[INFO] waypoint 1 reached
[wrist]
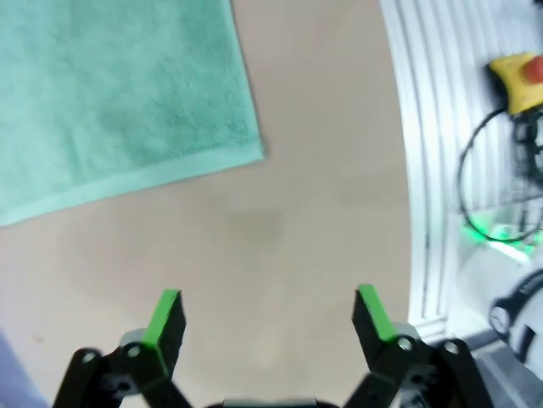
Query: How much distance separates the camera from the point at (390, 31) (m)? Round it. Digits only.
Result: 0.34
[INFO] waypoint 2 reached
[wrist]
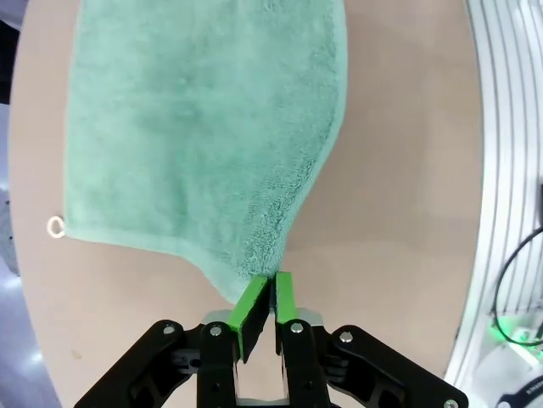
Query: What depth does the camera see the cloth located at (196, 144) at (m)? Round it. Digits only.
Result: 0.28
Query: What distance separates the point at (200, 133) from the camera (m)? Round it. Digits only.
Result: 0.28
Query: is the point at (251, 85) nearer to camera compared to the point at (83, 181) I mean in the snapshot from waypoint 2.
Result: Yes
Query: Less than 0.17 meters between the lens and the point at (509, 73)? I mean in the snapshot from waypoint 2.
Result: No
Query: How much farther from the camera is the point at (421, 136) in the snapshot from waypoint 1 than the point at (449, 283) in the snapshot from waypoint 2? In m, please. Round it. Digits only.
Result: 0.11
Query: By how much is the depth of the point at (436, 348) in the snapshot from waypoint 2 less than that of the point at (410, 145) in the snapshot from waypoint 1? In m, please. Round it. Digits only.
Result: 0.10
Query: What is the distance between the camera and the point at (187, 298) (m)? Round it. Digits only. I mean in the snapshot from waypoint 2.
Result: 0.31
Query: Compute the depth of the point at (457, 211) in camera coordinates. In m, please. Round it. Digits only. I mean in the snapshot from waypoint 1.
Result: 0.40
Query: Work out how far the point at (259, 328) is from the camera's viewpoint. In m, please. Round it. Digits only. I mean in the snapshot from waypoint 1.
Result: 0.30
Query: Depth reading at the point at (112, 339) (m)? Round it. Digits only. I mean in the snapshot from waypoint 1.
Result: 0.31
